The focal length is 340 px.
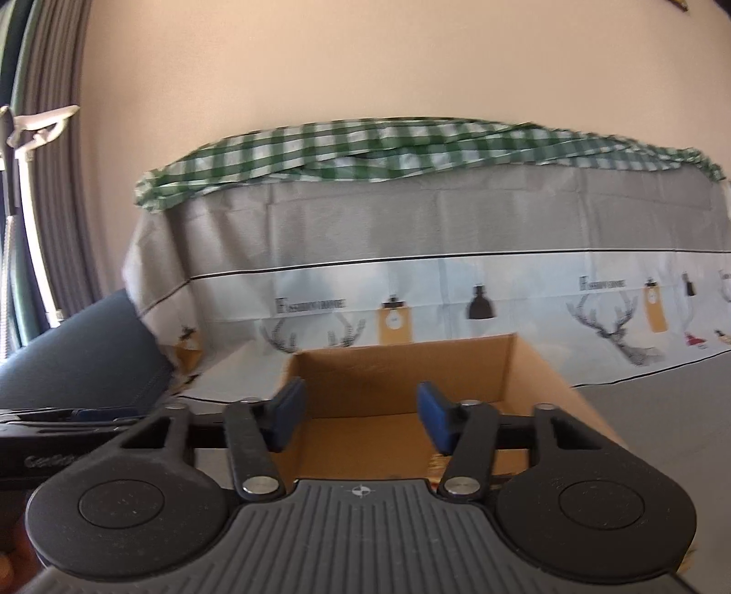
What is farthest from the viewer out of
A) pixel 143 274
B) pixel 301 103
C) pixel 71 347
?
pixel 301 103

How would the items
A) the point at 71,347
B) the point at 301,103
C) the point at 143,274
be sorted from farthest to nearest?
the point at 301,103
the point at 143,274
the point at 71,347

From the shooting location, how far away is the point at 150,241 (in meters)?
0.537

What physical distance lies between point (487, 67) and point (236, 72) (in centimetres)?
60.3

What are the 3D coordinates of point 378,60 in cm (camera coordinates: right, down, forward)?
(3.4, -56.7, 63.4)

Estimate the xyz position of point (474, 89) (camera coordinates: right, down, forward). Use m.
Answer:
(0.259, -0.510, 0.647)

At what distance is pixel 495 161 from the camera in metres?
0.578

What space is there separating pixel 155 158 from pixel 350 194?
0.556m

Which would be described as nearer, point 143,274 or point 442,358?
point 442,358

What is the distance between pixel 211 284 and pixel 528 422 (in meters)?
0.618

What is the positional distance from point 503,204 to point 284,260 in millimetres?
428

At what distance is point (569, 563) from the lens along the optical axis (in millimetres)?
33

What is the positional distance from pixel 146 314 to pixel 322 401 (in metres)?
0.359

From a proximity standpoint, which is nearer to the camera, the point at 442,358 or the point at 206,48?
the point at 442,358

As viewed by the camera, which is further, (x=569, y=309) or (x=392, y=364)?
(x=569, y=309)

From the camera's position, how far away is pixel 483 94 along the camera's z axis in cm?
64.9

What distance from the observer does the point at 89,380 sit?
35.0cm

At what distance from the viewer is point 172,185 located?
547 millimetres

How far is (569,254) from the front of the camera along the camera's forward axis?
0.599 metres

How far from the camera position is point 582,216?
0.593 metres

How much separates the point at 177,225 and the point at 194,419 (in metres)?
0.631

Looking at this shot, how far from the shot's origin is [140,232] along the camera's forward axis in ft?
1.764

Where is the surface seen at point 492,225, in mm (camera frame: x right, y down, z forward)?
(243, -155, 600)
